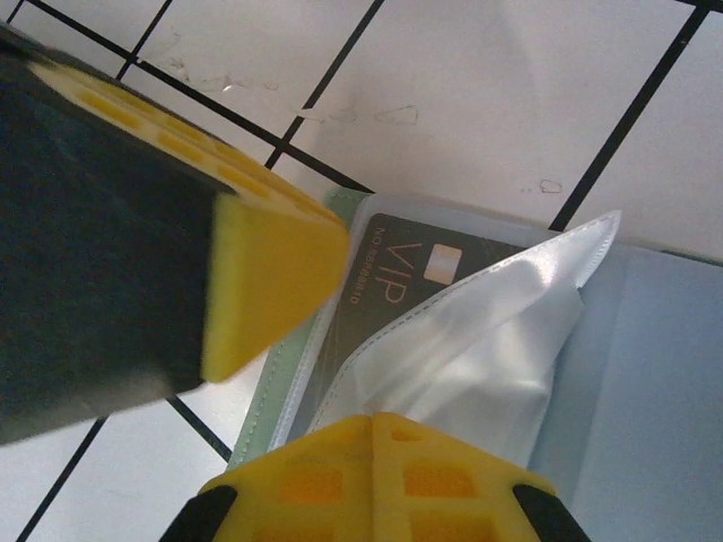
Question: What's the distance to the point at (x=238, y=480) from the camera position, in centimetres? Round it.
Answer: 7 centimetres from the camera.

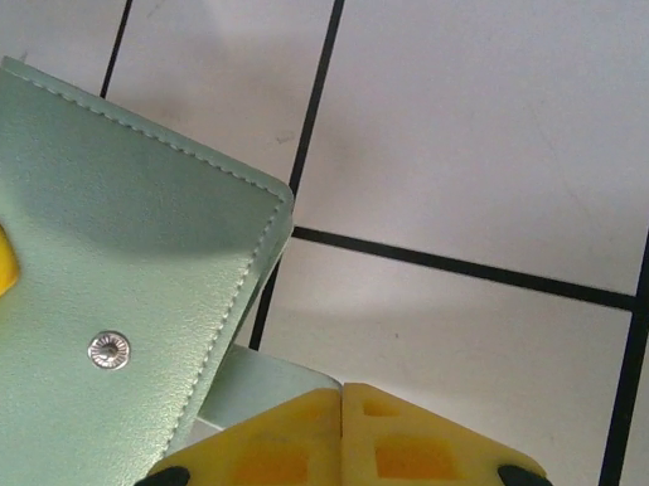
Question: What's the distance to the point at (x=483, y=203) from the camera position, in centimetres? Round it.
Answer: 13 centimetres from the camera.

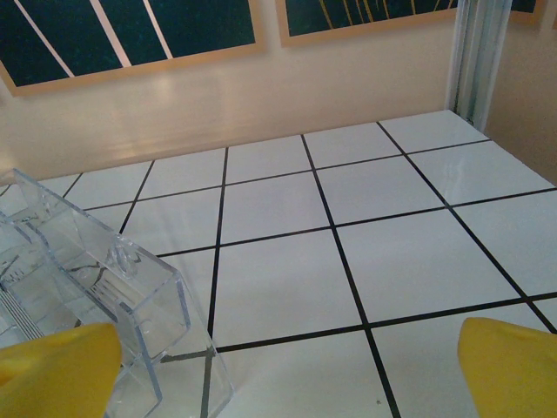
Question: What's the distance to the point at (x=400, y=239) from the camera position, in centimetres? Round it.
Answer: 27 centimetres from the camera.

